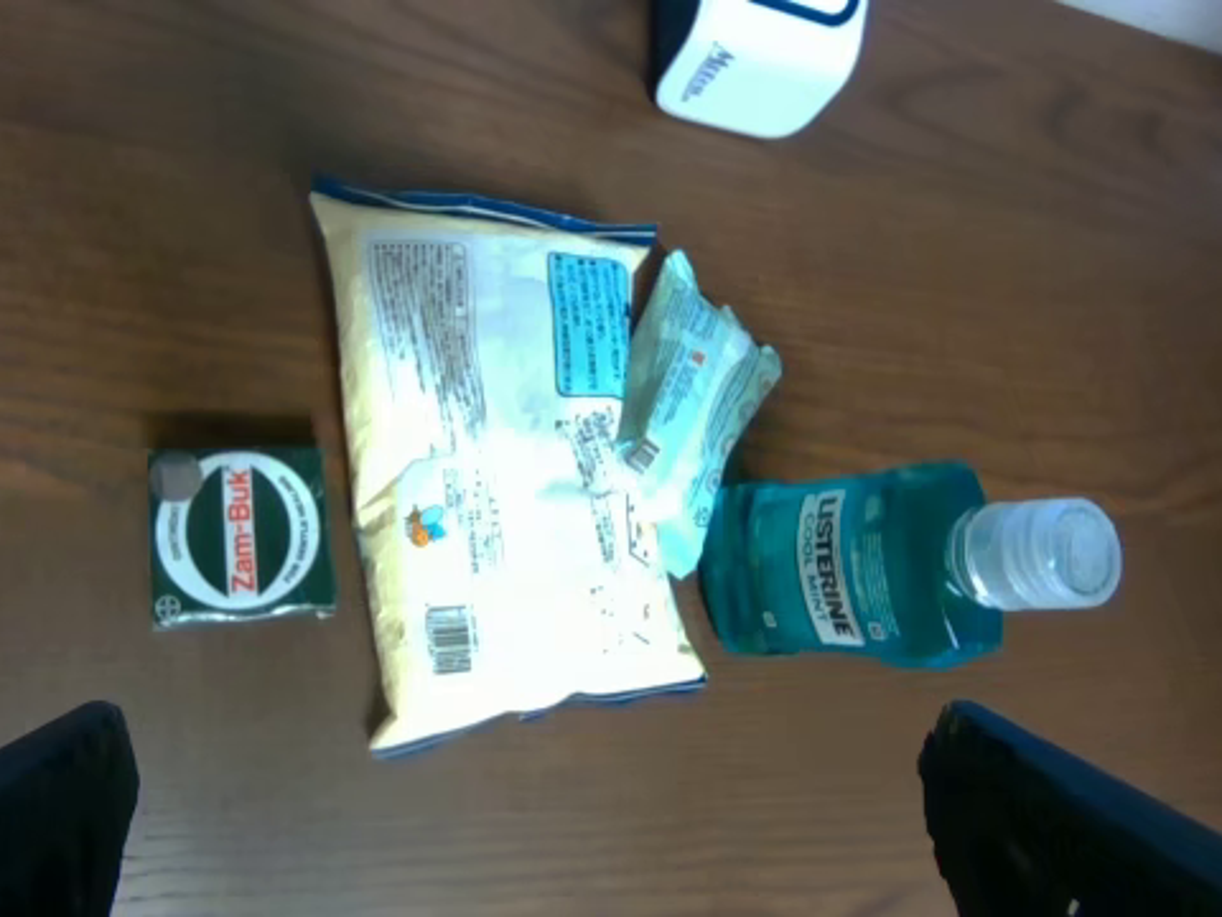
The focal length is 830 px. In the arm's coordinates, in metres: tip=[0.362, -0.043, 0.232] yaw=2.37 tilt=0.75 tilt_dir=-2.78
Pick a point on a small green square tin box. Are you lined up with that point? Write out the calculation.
Small green square tin box: pixel (240, 497)
Where the gripper would land if it went straight down: (290, 668)
Offset right in the picture ≈ -0.024 m
Offset up in the picture ≈ 0.060 m
Picture right, in the arm's axes = (cos(yaw), sin(yaw)) = (cos(2.37), sin(2.37)) = (-0.717, 0.697)
Picture up, in the arm's axes = (-sin(yaw), cos(yaw)) = (-0.697, -0.717)
Move = offset right * picture right + offset up * picture up = -0.024 * (-0.717, 0.697) + 0.060 * (-0.697, -0.717) = (-0.025, -0.060) m
Goal = tip + move = (0.362, -0.043) + (-0.025, -0.060) = (0.337, -0.103) m
Length of the move = sqrt((-0.025)^2 + (-0.060)^2) = 0.065 m
Lined up (within 0.02 m)? 0.065 >= 0.02, so no
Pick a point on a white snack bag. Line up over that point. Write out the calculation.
White snack bag: pixel (482, 284)
Where the gripper would land if it went straight down: (290, 668)
Offset right in the picture ≈ 0.051 m
Offset up in the picture ≈ 0.136 m
Picture right, in the arm's axes = (cos(yaw), sin(yaw)) = (cos(2.37), sin(2.37)) = (-0.717, 0.697)
Picture up, in the arm's axes = (-sin(yaw), cos(yaw)) = (-0.697, -0.717)
Move = offset right * picture right + offset up * picture up = 0.051 * (-0.717, 0.697) + 0.136 * (-0.697, -0.717) = (-0.131, -0.062) m
Goal = tip + move = (0.362, -0.043) + (-0.131, -0.062) = (0.231, -0.105) m
Length of the move = sqrt((-0.131)^2 + (-0.062)^2) = 0.145 m
Lined up to begin with (within 0.02 m)? 0.145 >= 0.02, so no
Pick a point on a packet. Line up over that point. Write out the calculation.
Packet: pixel (703, 373)
Where the gripper would land if it went straight down: (290, 668)
Offset right in the picture ≈ 0.162 m
Offset up in the picture ≈ 0.124 m
Picture right, in the arm's axes = (cos(yaw), sin(yaw)) = (cos(2.37), sin(2.37)) = (-0.717, 0.697)
Picture up, in the arm's axes = (-sin(yaw), cos(yaw)) = (-0.697, -0.717)
Move = offset right * picture right + offset up * picture up = 0.162 * (-0.717, 0.697) + 0.124 * (-0.697, -0.717) = (-0.203, 0.024) m
Goal = tip + move = (0.362, -0.043) + (-0.203, 0.024) = (0.159, -0.019) m
Length of the move = sqrt((-0.203)^2 + 0.024^2) = 0.204 m
Lined up to begin with (within 0.02 m)? 0.204 >= 0.02, so no
